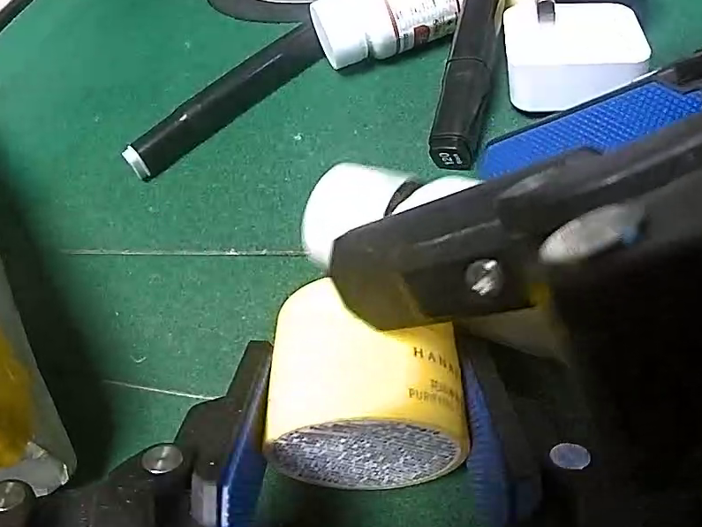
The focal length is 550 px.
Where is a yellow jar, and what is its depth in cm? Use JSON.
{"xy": [364, 385], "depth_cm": 9.4}
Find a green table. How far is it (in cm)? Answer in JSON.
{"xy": [179, 198], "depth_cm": 19.9}
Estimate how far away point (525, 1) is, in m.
0.198
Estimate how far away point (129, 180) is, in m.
0.214
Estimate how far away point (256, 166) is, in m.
0.199
